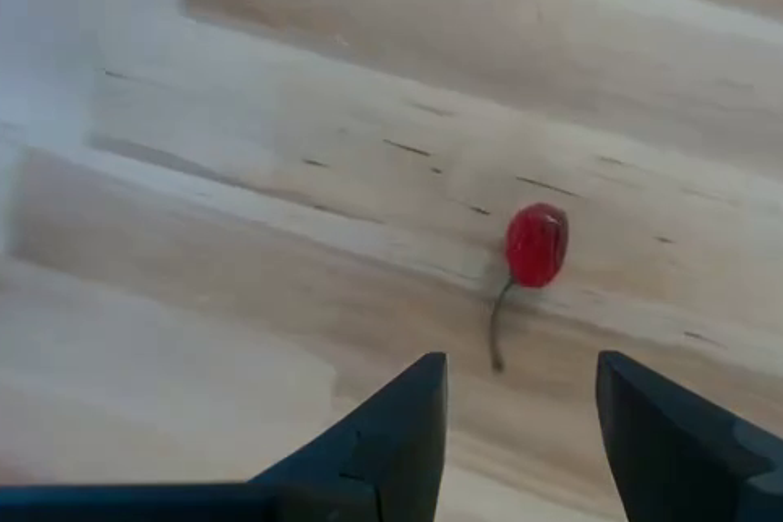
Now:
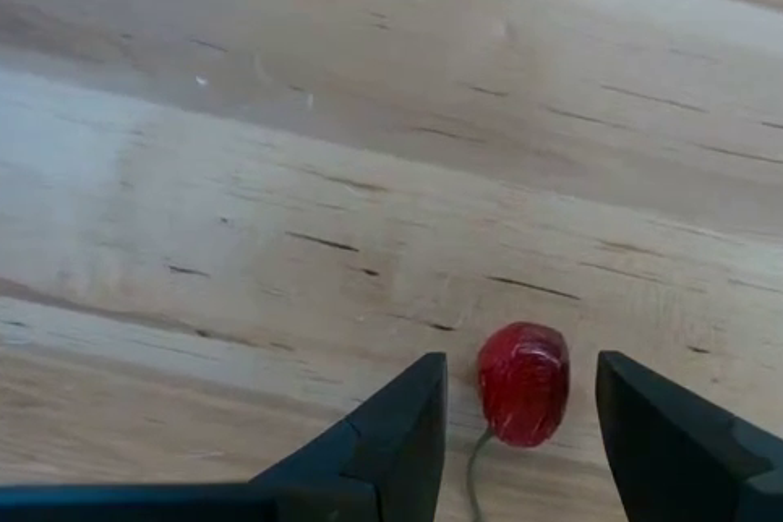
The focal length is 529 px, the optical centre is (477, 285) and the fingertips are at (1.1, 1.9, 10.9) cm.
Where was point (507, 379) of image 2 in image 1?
[527, 239]
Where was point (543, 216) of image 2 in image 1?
[559, 138]
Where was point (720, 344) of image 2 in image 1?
[680, 236]
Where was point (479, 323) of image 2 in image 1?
[508, 208]
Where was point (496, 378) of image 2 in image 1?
[519, 240]
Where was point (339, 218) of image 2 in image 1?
[420, 132]
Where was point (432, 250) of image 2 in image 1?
[480, 157]
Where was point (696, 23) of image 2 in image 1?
[664, 10]
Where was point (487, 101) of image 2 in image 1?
[522, 59]
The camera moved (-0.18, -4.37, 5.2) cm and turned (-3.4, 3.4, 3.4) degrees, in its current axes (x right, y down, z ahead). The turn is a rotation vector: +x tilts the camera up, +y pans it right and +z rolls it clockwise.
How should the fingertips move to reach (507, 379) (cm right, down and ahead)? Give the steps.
In image 1: (527, 239)
Lens distortion: small
Without the rotation = (527, 239) rotated by (3.4, -3.4, -3.4) degrees = (492, 205)
Shift in y = 205 - 379 = -174 px
Pixels from centre = 205 - 285 = -80 px
Depth = (focal length * move down - pixels from centre * move ahead) / shift = (529 * (-4.37) - (-80) * 5.2) / (-174) = (-2311.73 - (-416)) / (-174) = -1895.73 / (-174) = 10.9 cm
Right of the camera = (x - centre x) * depth / focal length = (507 - 477) * 10.9 / 529 = 0.6 cm
Down from the camera = (y - centre y) * depth / focal length = (379 - 285) * 10.9 / 529 = 1.9 cm
Offset = (right, down, depth) - fingertips = (0.6, 1.9, 10.9) - (1.1, 1.9, 10.9) = (-0.5, 0.0, 0.0) cm
Between the fingers? yes
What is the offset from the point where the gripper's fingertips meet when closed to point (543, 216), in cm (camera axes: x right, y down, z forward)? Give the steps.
In image 1: (559, 138)
Lens distortion: small
Without the rotation = (559, 138) rotated by (3.4, -3.4, -3.4) degrees = (518, 101)
Shift in y = 101 - 216 = -115 px
Pixels from centre = 101 - 285 = -184 px
Depth = (focal length * move down - pixels from centre * move ahead) / shift = (529 * (-4.37) - (-184) * 5.2) / (-115) = (-2311.73 - (-956.8)) / (-115) = -1354.93 / (-115) = 11.8 cm
Right of the camera = (x - centre x) * depth / focal length = (543 - 477) * 11.8 / 529 = 1.5 cm
Down from the camera = (y - centre y) * depth / focal length = (216 - 285) * 11.8 / 529 = -1.5 cm
Offset = (right, down, depth) - fingertips = (1.5, -1.5, 11.8) - (1.1, 1.9, 10.9) = (0.4, -3.4, 0.9) cm
Between the fingers? no
